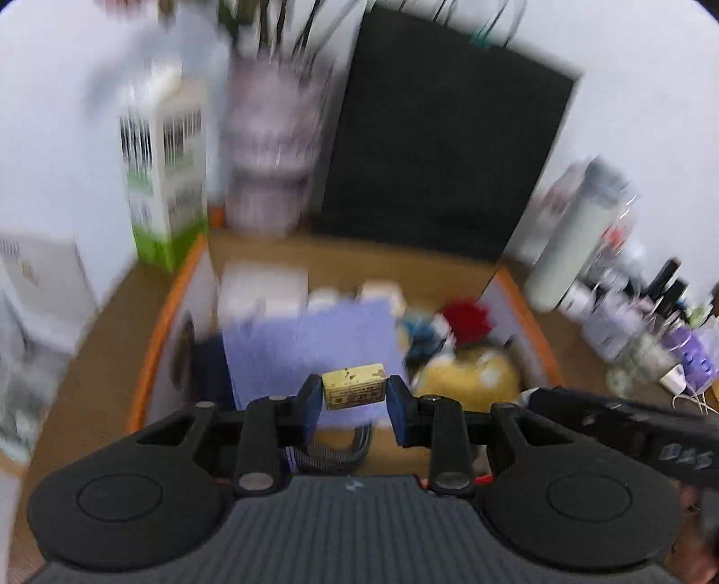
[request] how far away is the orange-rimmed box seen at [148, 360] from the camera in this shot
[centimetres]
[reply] About 19.2 cm.
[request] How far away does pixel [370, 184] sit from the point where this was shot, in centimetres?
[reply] About 37.5 cm.
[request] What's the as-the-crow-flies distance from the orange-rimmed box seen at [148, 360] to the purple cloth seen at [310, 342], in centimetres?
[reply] About 12.2 cm.
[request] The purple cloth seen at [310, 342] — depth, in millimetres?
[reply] About 256 mm.
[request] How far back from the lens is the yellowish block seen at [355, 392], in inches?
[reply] About 5.7 in.
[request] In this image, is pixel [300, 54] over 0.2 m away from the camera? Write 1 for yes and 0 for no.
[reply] 1
